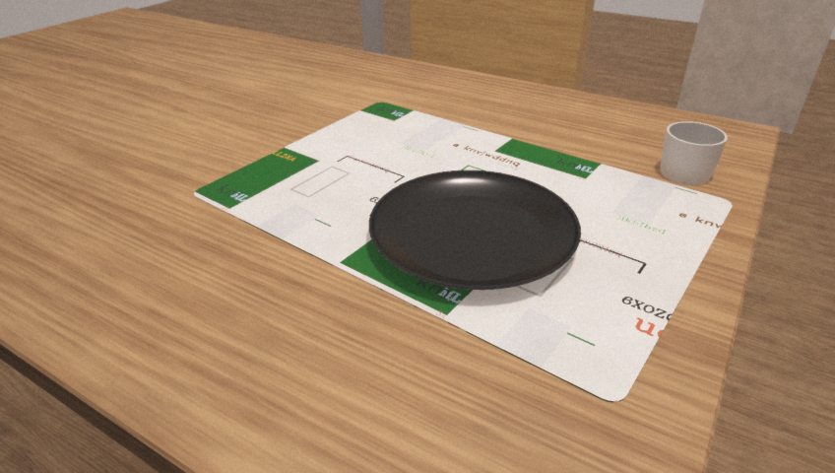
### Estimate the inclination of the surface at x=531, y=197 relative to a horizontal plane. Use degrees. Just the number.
28

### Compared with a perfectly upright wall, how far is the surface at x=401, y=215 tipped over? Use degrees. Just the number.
69

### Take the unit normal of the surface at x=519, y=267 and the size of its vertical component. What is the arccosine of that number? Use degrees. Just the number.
2

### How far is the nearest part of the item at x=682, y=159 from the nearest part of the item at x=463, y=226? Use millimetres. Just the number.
124

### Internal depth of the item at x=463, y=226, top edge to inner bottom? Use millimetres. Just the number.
13

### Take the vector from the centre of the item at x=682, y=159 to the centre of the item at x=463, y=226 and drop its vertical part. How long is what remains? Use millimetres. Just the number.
230

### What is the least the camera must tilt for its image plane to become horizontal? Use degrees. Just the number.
55

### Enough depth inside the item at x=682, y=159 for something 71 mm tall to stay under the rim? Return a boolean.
false

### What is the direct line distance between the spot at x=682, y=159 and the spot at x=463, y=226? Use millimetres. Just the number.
211

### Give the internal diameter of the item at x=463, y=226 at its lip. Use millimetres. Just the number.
157

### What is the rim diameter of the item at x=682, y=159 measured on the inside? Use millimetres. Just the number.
46

